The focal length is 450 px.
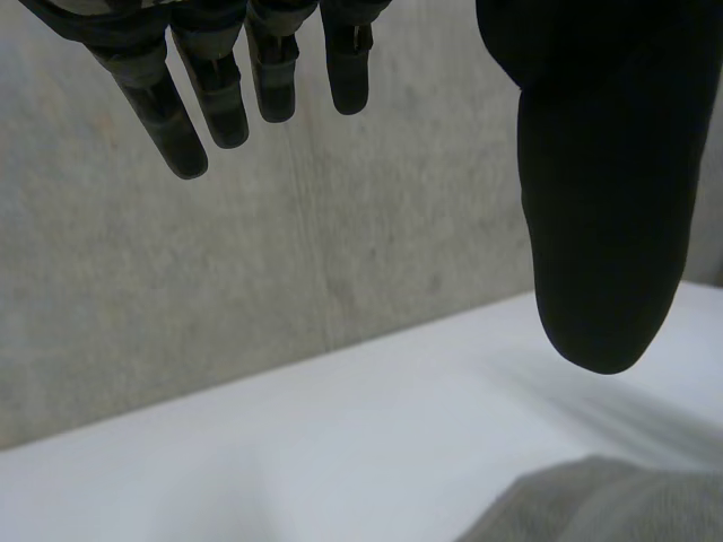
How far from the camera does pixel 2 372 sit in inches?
22.98

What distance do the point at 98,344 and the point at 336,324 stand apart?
352 millimetres

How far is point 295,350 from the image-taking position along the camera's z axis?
2.402 feet

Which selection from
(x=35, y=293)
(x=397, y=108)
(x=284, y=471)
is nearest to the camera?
(x=284, y=471)

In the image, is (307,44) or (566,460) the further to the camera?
(307,44)

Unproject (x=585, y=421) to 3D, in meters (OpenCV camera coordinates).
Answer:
(0.238, 0.157, 0.469)

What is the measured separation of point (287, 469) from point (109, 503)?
0.628 ft

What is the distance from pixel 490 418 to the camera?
0.50 m

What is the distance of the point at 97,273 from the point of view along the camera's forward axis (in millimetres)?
603

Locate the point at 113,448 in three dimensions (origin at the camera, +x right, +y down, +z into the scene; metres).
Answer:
(-0.319, 0.224, 0.564)

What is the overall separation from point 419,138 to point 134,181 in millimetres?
441

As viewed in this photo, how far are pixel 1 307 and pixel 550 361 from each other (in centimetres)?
72.9

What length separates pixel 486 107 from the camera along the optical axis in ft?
2.55

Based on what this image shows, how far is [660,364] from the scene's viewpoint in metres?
0.55

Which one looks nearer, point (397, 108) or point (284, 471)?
point (284, 471)

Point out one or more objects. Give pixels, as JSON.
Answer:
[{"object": "towel", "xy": [610, 503]}]

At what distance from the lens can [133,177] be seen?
596 mm

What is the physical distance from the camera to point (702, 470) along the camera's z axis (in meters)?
0.38
